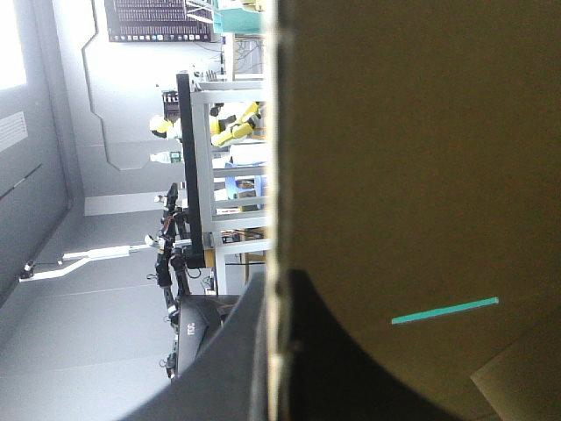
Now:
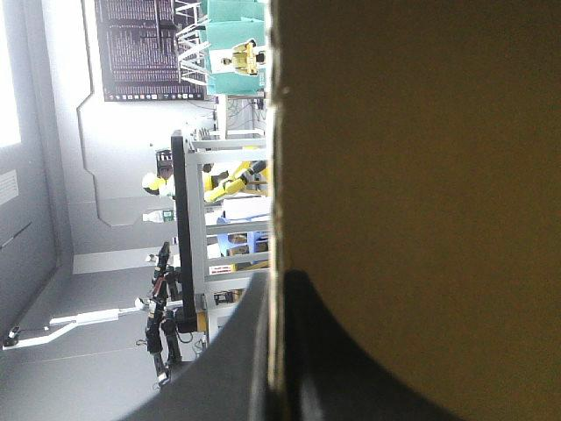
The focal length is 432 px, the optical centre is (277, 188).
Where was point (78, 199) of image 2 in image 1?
[86, 142]
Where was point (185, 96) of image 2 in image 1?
[191, 37]
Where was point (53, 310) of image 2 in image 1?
[66, 248]
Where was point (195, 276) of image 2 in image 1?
[202, 216]
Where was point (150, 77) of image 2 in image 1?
[155, 16]
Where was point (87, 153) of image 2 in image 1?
[94, 96]
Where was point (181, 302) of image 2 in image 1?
[189, 240]
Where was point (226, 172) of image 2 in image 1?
[233, 116]
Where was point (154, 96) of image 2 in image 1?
[160, 37]
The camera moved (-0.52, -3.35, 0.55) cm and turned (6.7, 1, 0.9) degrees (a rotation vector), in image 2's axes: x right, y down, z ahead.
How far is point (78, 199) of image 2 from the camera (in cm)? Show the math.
Match in image 1: (86, 142)
Lens distortion: small
Corrected for the turn = (86, 142) rotated by (-6.7, -1, -0.9) degrees = (78, 196)
Shift in y = 196 − 199 = -3 px, too small to triangulate
Estimated depth ≈ 594.9 cm
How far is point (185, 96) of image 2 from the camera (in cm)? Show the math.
Match in image 1: (191, 37)
Lens distortion: small
Corrected for the turn = (191, 37) rotated by (-6.7, -1, -0.9) degrees = (184, 93)
Shift in y = 93 − 96 = -3 px, too small to triangulate
Estimated depth ≈ 602.6 cm
